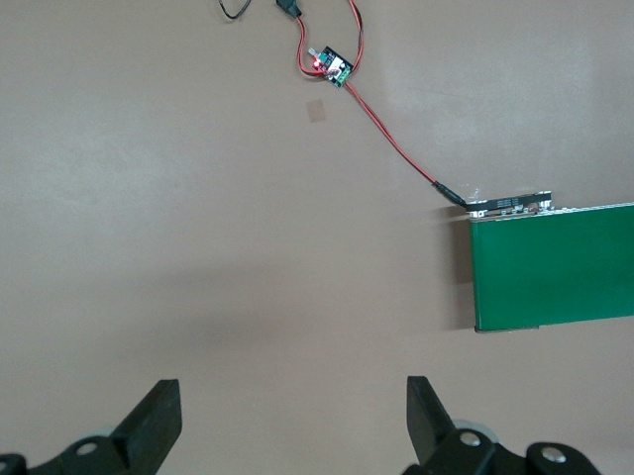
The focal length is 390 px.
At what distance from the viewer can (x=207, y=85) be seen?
1.809ft

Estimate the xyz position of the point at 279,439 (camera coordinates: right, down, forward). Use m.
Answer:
(-0.066, 0.327, 0.629)

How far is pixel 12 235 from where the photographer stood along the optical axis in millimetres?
597

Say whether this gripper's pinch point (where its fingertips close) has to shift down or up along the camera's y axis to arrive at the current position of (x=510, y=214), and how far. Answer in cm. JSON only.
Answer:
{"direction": "up", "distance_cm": 9.9}

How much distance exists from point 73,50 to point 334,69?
37.9 centimetres

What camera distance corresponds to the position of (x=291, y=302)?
1.948 feet

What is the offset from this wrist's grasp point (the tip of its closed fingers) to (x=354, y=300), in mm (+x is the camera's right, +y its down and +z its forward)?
(62, 27, 424)

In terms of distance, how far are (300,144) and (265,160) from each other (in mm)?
56

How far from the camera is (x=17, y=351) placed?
2.058ft

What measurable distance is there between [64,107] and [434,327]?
2.119 ft

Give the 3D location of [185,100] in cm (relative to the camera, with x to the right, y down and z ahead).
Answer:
(-19.5, -20.6, 55.6)

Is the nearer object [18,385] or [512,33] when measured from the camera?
[512,33]

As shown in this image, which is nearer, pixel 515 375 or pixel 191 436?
pixel 515 375

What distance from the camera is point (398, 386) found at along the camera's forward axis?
0.606m

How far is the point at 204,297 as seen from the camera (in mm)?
599

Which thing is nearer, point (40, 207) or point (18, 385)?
point (40, 207)

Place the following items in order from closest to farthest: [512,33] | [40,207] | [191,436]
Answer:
[512,33]
[40,207]
[191,436]

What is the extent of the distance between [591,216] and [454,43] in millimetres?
294

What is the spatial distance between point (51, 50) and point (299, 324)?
0.543 metres

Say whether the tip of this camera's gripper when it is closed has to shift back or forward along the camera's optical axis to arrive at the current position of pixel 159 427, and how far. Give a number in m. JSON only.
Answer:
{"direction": "back", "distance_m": 0.034}

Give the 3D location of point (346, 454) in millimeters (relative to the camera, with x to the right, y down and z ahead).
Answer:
(43, 351, 628)

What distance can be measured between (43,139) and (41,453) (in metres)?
0.528

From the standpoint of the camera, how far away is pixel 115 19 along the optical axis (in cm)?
54.2

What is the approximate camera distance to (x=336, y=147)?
557 mm

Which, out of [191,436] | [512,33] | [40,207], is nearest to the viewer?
[512,33]

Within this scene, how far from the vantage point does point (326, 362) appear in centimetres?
60.6

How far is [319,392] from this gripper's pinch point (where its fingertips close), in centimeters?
48.4
